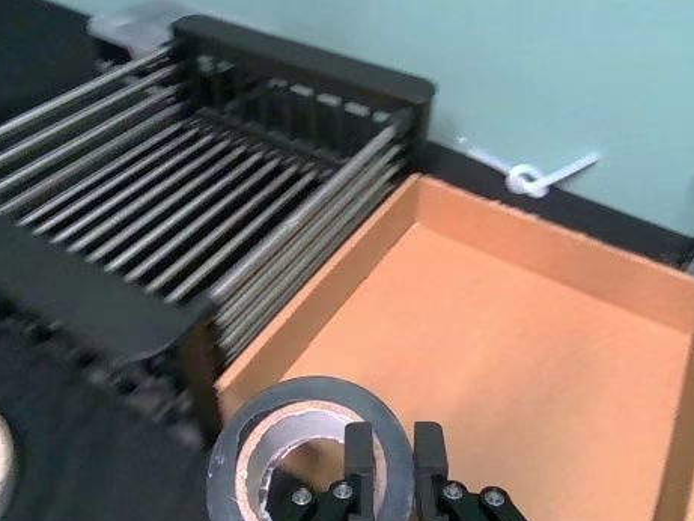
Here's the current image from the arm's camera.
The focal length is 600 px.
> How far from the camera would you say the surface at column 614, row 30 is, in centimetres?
Roughly 37.0 centimetres.
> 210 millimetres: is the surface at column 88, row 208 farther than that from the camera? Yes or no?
Yes.
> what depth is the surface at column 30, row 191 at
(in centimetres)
Roughly 38.5 centimetres.
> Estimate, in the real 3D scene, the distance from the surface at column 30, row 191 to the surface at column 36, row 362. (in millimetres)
Roughly 121 millimetres.
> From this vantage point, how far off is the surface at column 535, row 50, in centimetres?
Roughly 40.8 centimetres.
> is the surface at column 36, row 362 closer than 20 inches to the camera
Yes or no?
Yes.
